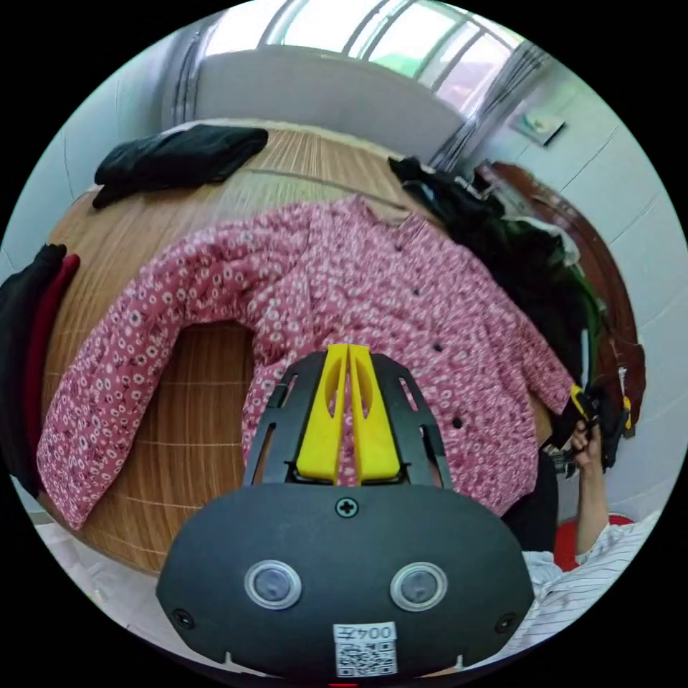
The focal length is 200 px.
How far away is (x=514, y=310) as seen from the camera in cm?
40.7

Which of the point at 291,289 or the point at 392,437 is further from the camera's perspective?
the point at 291,289

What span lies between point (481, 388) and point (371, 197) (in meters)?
0.553

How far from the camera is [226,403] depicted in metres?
0.197

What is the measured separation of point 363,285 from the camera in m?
0.284

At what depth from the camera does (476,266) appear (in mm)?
431

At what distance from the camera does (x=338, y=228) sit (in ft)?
1.041

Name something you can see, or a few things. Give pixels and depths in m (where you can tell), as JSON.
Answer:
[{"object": "woven bamboo mat", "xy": [186, 423], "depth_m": 0.171}, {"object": "pink floral cotton jacket", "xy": [373, 301], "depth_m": 0.278}, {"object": "folded black garment", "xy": [179, 154]}]

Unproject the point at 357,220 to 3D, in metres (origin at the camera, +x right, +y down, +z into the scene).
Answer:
(0.019, -0.259, 0.353)

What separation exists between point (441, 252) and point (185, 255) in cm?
48.8

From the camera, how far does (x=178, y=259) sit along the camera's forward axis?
138 millimetres

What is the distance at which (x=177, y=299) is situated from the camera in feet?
0.491

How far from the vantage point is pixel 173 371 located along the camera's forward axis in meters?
0.183

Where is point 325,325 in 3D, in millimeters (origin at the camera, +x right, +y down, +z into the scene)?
(-25, -29, 223)

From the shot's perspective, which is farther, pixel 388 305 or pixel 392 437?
pixel 388 305

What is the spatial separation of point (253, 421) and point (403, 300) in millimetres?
267

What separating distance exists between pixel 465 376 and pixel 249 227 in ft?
1.256
